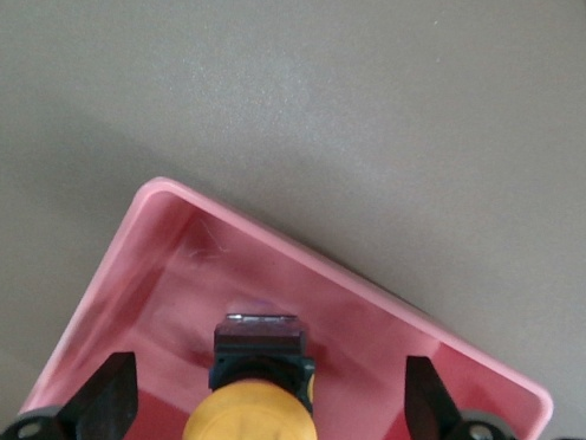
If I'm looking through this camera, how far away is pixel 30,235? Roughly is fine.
20 cm

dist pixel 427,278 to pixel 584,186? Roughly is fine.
8 cm

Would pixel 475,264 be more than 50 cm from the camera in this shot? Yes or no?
No

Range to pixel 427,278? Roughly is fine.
21 cm

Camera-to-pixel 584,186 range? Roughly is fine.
21 cm

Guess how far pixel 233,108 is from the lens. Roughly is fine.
20 cm

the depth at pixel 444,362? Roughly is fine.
20 cm

